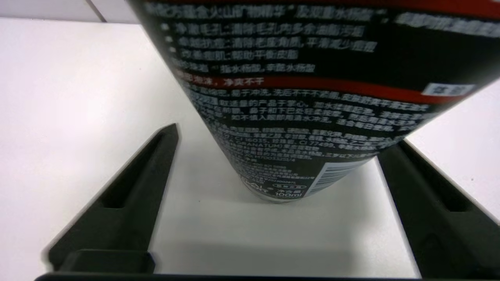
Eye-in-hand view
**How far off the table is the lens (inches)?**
5.6

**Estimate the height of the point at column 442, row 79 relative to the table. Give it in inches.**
4.1

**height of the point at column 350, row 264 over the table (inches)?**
0.0

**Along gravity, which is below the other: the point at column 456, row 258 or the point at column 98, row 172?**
point at column 98, row 172

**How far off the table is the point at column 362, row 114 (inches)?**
3.8

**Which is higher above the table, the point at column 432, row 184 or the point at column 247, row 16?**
point at column 247, row 16

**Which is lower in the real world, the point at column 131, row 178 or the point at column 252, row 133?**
point at column 131, row 178

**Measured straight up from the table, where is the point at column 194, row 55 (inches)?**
4.1

